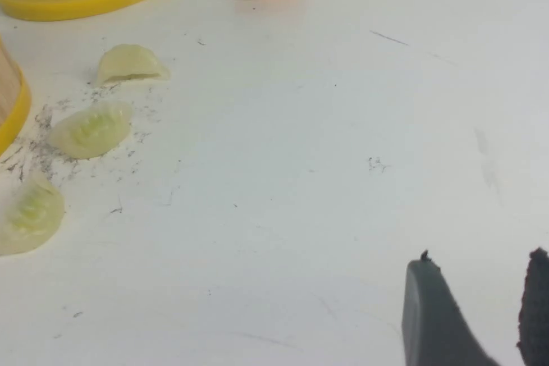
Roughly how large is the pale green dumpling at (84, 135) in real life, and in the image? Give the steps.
Physical size ≈ 5.6 cm
Edge pixels: (57, 148), (131, 114)
Size in pixels = sqrt((131 - 57)^2 + (148 - 114)^2) = 81 px
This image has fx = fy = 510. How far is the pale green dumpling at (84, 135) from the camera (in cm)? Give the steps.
Distance from the camera = focal length * physical size / size in pixels = 510 * 5.6 / 81 = 35.3 cm
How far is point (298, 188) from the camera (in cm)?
31.2
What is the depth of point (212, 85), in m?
0.40
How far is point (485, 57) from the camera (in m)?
0.39
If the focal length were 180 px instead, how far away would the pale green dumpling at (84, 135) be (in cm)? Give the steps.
Distance from the camera = focal length * physical size / size in pixels = 180 * 5.6 / 81 = 12.4 cm
